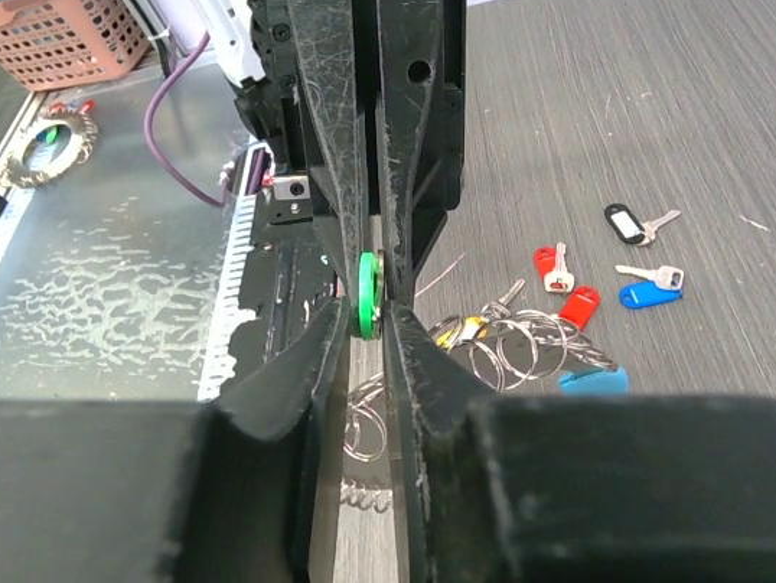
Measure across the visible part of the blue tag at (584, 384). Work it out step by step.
Physical size: about 5.0 cm
Edge pixels: (560, 387), (627, 379)
Size in pixels = sqrt((627 - 560)^2 + (387 - 379)^2) = 67 px
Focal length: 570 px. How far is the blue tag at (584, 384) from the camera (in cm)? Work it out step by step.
Depth = focal length * physical size / size in pixels = 570 * 5.0 / 67 = 42.5 cm
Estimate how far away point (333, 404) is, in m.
0.101
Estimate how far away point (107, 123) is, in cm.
84.8
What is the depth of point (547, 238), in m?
0.524
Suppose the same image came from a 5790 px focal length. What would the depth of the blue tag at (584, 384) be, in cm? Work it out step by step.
Depth = focal length * physical size / size in pixels = 5790 * 5.0 / 67 = 432.1 cm
